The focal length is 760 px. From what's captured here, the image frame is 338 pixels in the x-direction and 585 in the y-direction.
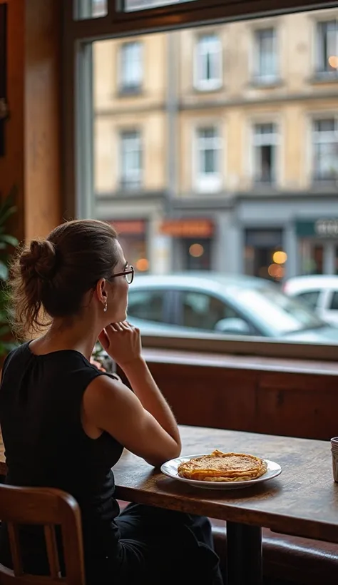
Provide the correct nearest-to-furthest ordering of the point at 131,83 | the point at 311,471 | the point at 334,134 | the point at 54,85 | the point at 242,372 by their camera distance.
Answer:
1. the point at 311,471
2. the point at 242,372
3. the point at 54,85
4. the point at 334,134
5. the point at 131,83

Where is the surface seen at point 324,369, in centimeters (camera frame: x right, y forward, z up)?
(65, 321, -32)

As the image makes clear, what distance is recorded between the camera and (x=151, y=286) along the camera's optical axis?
5.09m

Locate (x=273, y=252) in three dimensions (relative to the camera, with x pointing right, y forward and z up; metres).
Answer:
(1.05, 7.66, 0.40)

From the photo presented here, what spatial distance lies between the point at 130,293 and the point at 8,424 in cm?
323

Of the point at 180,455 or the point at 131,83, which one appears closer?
the point at 180,455

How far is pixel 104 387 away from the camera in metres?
1.72

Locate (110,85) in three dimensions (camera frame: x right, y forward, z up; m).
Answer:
(-0.75, 9.80, 2.65)

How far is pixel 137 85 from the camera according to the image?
32.6 feet

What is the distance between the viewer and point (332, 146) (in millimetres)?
8023

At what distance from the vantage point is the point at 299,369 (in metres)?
3.05

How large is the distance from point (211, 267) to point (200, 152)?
60.4 inches

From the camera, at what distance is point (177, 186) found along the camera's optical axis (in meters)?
11.1

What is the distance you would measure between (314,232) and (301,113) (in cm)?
120

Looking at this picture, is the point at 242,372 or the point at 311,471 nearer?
the point at 311,471

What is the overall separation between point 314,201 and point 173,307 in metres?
3.44

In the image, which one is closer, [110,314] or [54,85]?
[110,314]

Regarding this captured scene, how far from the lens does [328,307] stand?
4785 mm

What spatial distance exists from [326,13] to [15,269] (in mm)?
2285

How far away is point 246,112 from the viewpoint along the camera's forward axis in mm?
8070

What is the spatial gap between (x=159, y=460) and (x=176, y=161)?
29.1 ft

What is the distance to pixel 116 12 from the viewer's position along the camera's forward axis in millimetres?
3779

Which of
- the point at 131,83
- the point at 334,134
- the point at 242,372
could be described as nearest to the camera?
the point at 242,372
